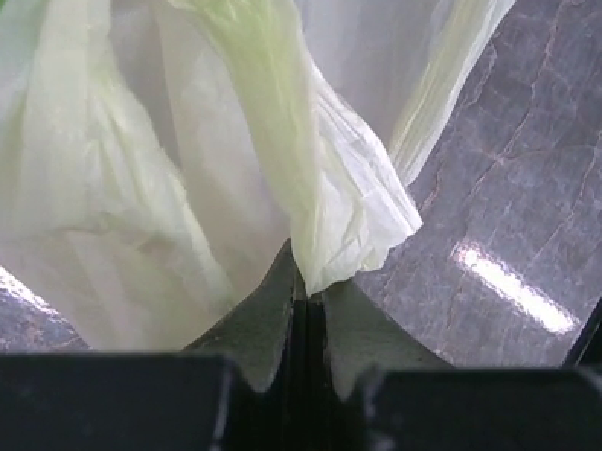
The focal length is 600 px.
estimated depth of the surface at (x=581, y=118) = 37.6 cm.
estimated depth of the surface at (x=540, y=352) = 40.4 cm.
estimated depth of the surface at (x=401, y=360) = 7.9 cm.
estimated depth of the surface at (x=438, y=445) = 3.2 cm.
